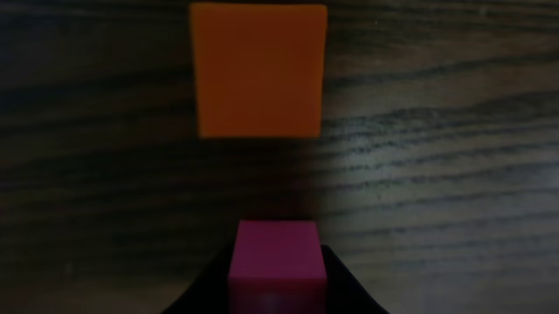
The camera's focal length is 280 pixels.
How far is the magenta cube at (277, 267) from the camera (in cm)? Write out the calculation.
Actual span ≈ 2.5 cm
Edge pixels: (231, 267), (324, 267)
Span in pixels = 324 - 231 = 93 px
Depth = focal length × actual span / span in pixels = 280 × 2.5 / 93 = 7.5 cm
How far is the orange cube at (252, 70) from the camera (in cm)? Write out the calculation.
Actual span ≈ 2.5 cm
Edge pixels: (195, 70), (322, 70)
Span in pixels = 322 - 195 = 127 px
Depth = focal length × actual span / span in pixels = 280 × 2.5 / 127 = 5.5 cm
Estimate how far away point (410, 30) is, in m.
0.078
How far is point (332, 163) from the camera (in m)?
0.091
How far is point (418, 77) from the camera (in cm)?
8.3
